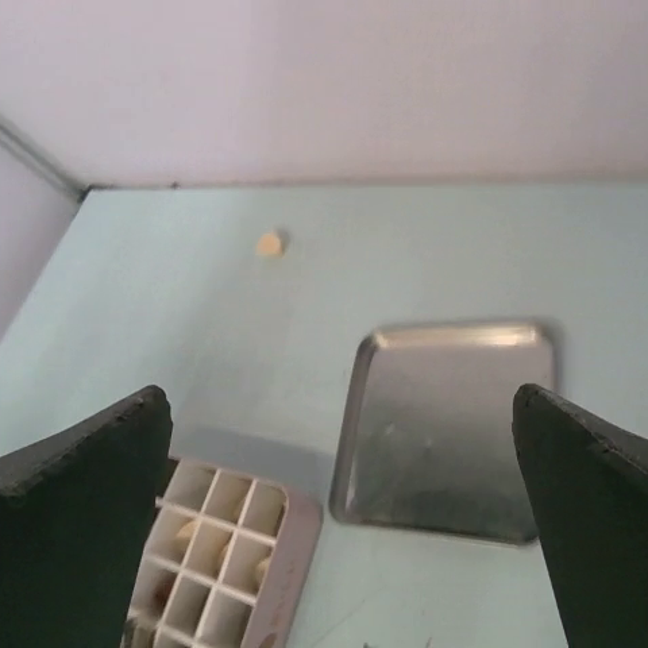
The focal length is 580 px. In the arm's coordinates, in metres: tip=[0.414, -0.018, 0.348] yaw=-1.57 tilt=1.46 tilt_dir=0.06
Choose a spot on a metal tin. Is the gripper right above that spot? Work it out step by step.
Metal tin: pixel (425, 478)
Spot straight below the gripper: (566, 578)
Offset right in the picture ≈ -0.097 m
Offset up in the picture ≈ 0.086 m
Picture right, in the arm's axes = (cos(yaw), sin(yaw)) = (cos(-1.57), sin(-1.57)) = (0.001, -1.000)
Picture up, in the arm's axes = (-sin(yaw), cos(yaw)) = (1.000, 0.001)
Move = offset right * picture right + offset up * picture up = -0.097 * (0.001, -1.000) + 0.086 * (1.000, 0.001) = (0.086, 0.097) m
Goal = tip + move = (0.414, -0.018) + (0.086, 0.097) = (0.500, 0.079) m
Distance to move = sqrt(0.086^2 + 0.097^2) = 0.130 m
Lined up (within 0.02 m)? 0.130 >= 0.02, so no
